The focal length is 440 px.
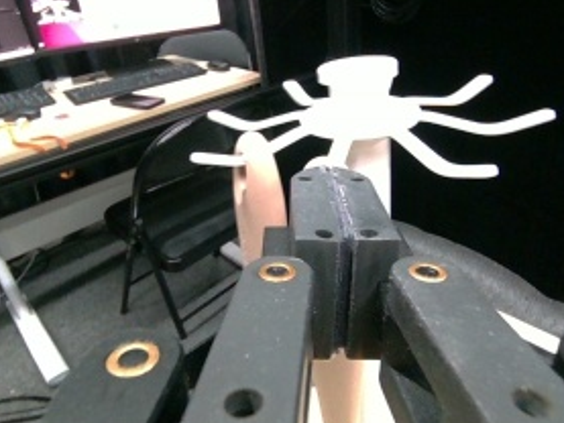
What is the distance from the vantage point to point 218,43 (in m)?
1.804

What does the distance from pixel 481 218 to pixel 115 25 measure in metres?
1.373

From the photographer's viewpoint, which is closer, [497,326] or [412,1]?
[497,326]

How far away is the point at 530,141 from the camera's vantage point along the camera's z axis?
3.859 ft

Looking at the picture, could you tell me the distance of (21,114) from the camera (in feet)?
3.992

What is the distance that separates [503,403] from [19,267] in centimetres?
207.7

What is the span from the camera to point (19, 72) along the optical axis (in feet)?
4.999

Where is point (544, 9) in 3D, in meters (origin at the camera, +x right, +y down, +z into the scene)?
(0.622, -0.480, 1.009)

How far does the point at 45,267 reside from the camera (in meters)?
1.916

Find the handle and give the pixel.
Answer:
(257, 200)

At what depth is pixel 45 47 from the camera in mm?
1389

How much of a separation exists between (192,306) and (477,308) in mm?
1614

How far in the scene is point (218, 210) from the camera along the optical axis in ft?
4.371

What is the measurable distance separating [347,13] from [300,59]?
202mm

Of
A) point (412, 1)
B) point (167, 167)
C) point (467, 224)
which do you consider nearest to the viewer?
point (167, 167)

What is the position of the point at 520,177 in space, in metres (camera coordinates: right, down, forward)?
(0.687, -0.097, 1.242)

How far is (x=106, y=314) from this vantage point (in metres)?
1.630

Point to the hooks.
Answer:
[365,114]

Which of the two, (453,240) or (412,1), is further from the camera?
(453,240)
